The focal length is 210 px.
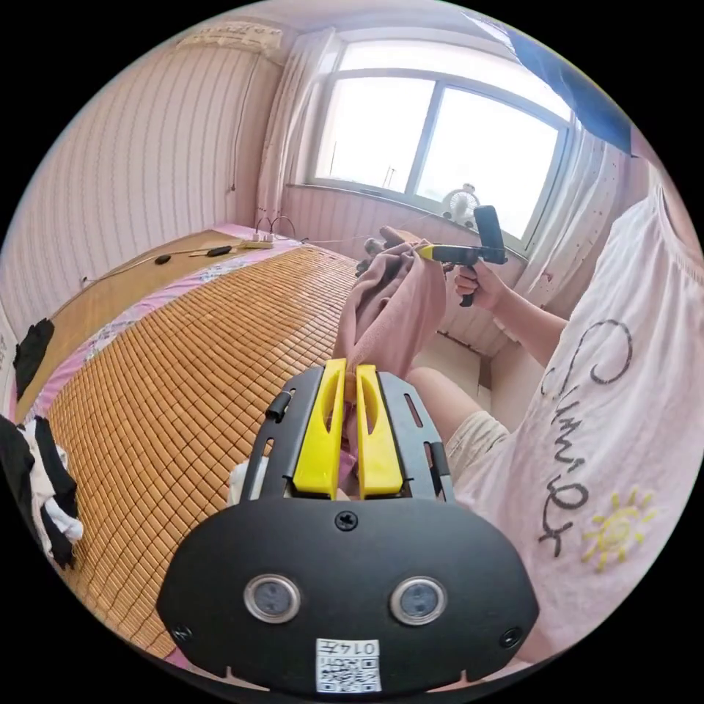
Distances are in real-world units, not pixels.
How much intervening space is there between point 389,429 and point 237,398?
1.397 feet

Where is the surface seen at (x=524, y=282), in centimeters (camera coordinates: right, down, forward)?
(112.9, -51.8, 104.7)

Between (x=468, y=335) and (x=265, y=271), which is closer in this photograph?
(x=265, y=271)

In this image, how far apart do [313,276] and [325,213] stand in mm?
1071

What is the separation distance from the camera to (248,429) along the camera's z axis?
1.197ft

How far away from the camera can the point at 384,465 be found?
0.220ft

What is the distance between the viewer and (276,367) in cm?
48.5

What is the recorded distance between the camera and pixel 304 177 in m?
1.461

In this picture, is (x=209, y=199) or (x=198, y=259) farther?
(x=209, y=199)

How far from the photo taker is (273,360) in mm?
498

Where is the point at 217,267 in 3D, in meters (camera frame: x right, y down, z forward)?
(-0.679, -0.456, 0.821)

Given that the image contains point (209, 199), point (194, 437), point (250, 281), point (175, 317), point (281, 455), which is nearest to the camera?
point (281, 455)

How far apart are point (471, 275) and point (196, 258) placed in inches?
51.19

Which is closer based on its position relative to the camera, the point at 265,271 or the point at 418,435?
the point at 418,435

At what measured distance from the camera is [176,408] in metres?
0.348

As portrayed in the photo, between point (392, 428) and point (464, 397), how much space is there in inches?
15.70

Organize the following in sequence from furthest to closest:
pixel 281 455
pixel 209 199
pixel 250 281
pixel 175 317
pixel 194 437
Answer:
pixel 209 199 > pixel 250 281 > pixel 175 317 > pixel 194 437 > pixel 281 455

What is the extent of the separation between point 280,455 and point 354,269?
1.071 meters

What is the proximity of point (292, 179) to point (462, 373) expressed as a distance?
7.243ft

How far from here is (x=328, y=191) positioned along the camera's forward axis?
1373 millimetres

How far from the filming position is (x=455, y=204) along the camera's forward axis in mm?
1060

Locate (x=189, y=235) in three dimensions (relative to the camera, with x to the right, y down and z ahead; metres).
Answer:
(-1.372, -1.034, 1.181)

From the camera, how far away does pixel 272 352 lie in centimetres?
51.7
